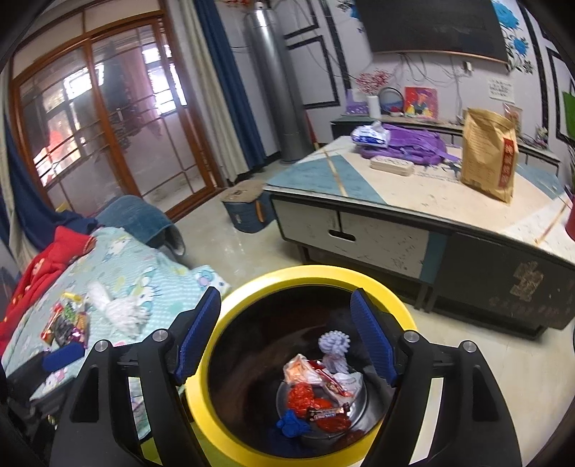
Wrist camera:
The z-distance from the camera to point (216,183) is 221 cm.
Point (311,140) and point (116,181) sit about 199 cm from each other.
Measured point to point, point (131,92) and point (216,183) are 134 cm apart.
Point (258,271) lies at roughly 110 cm from the camera.
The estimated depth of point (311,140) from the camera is 223 cm.
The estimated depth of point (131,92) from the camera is 129 cm.
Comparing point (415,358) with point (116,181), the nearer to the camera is point (415,358).
